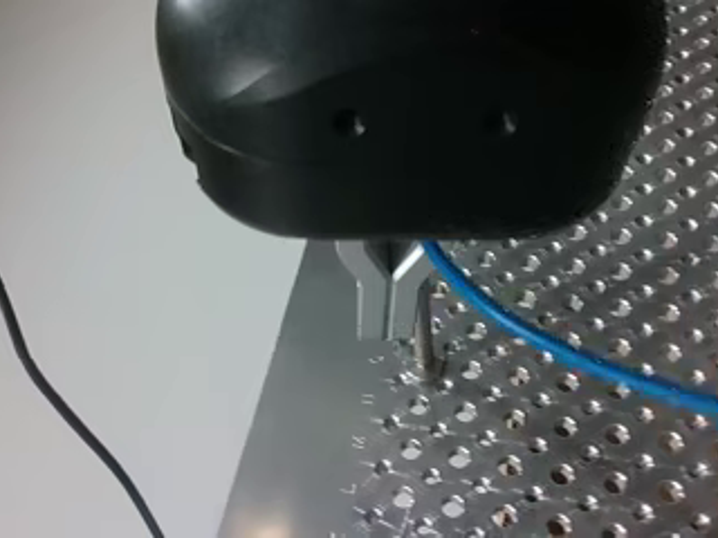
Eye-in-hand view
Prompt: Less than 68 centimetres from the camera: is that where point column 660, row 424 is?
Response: yes

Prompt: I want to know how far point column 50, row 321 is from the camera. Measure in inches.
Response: ~13.8 inches

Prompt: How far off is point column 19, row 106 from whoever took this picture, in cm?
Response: ~45.9 centimetres

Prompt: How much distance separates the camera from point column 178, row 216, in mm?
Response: ~382 millimetres

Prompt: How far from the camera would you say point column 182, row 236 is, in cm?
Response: ~37.3 centimetres

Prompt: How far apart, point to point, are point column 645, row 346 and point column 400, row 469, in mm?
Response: ~118 millimetres

